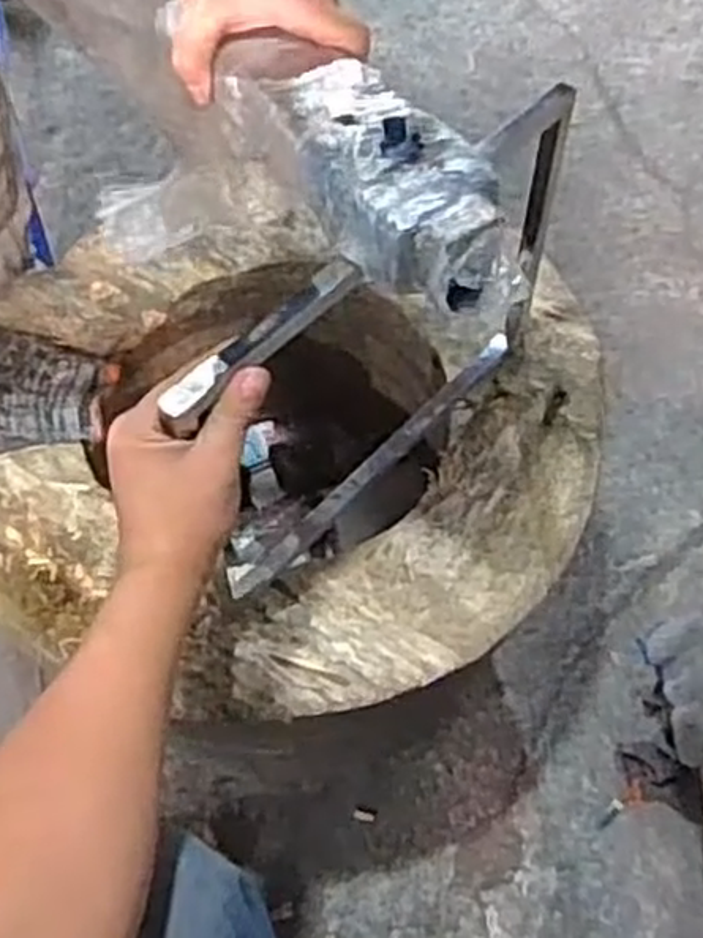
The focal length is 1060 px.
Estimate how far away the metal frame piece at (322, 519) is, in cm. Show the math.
Opposite edges: (565, 83), (267, 585)
Real size ≈ 40.0 cm
Apparent size = √((565 - 267)² + (585 - 83)²) = 584 px
Depth = focal length · real size / apparent size = 1060 · 40.0 / 584 = 72.6 cm
